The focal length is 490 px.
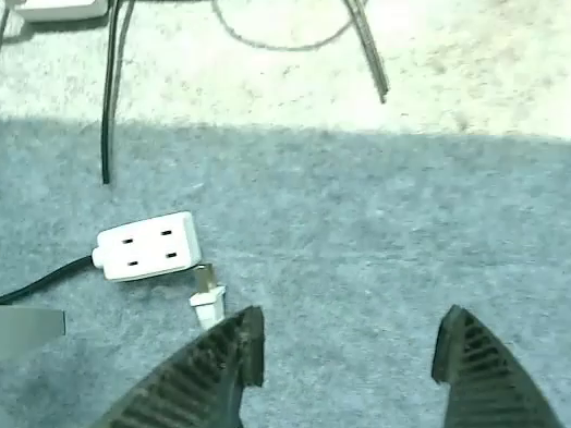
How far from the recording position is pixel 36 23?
0.918 feet

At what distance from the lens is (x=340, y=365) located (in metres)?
0.276

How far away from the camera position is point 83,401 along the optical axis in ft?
0.937

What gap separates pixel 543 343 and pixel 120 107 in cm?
27.0

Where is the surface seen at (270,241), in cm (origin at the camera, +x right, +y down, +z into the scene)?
(-0.8, 1.5, 27.7)

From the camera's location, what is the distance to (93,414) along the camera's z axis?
0.939 ft

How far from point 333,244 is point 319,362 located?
6.7 centimetres

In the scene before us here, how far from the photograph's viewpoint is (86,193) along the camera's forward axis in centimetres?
28.2

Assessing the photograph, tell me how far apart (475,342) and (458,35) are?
0.209 metres

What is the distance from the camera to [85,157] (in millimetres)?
281

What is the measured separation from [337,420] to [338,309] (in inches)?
2.50

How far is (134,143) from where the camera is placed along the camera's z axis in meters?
0.279

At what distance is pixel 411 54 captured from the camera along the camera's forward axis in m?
0.268

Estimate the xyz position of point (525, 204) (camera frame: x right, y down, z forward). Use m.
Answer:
(0.132, -0.005, 0.267)

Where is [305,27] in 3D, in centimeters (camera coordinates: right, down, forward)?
(1.1, -10.2, 27.1)

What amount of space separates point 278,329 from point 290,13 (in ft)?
0.575

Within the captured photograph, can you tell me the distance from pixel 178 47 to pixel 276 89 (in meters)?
0.059

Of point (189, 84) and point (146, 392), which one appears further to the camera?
point (189, 84)

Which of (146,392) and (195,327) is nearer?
(146,392)

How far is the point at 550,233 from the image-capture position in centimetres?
26.7
